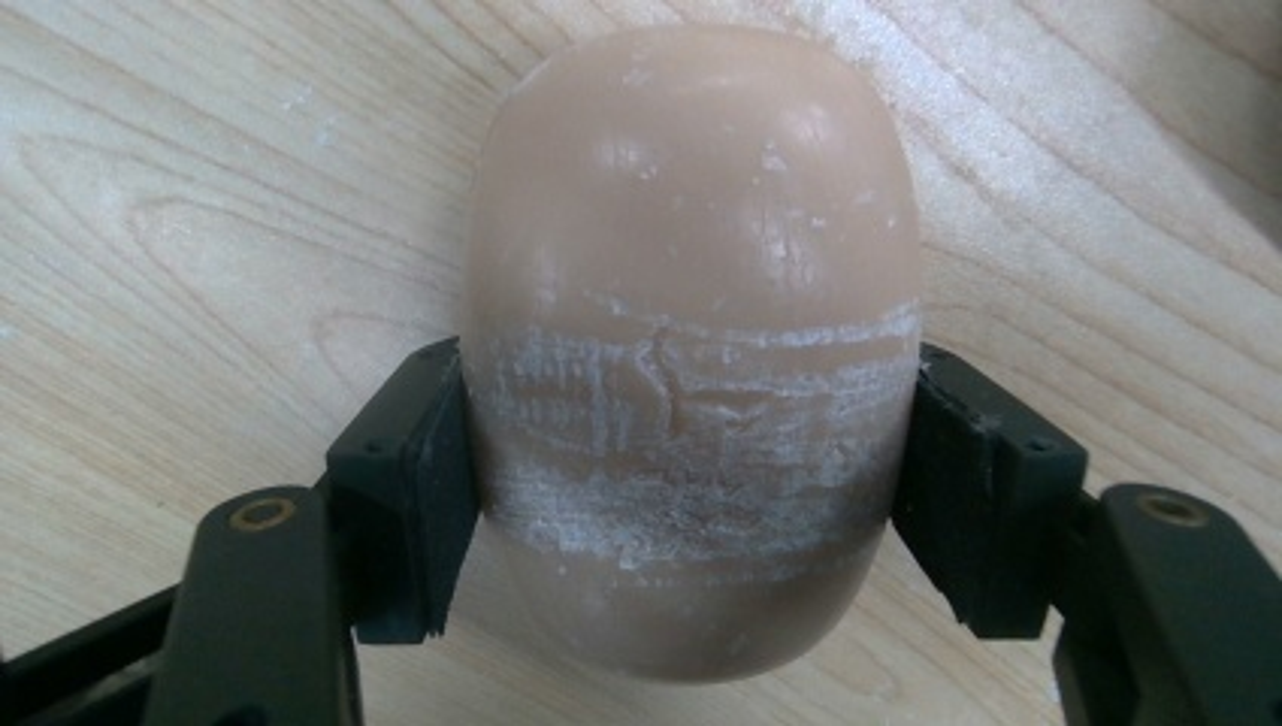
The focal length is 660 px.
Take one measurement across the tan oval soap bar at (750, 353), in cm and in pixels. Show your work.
True size ≈ 5.3 cm
Edge pixels: (461, 353), (917, 353)
Size in pixels = 917 − 461 = 456 px
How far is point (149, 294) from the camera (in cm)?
9.9
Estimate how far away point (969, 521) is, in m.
0.07
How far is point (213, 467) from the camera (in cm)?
11.0
